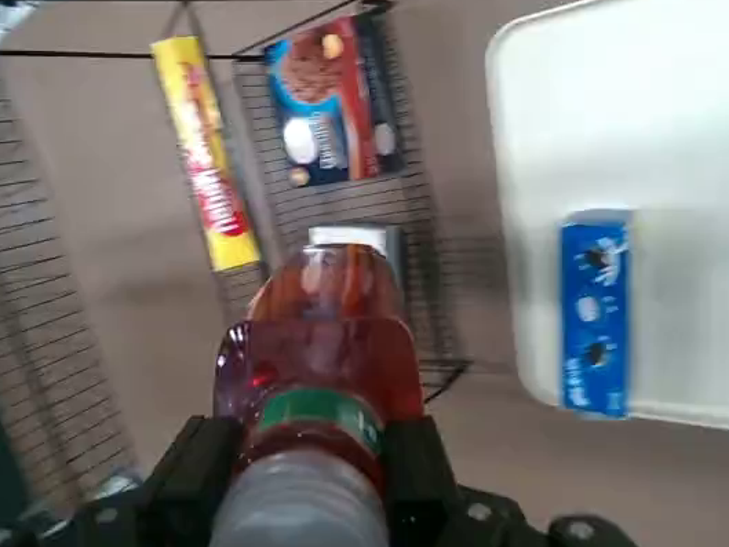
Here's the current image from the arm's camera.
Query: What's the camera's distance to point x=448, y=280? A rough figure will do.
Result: ~60 centimeters
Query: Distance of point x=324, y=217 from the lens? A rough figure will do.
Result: ~66 centimeters
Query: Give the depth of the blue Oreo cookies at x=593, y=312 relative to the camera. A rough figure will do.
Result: ~46 centimeters
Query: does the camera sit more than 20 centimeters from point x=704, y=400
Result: yes
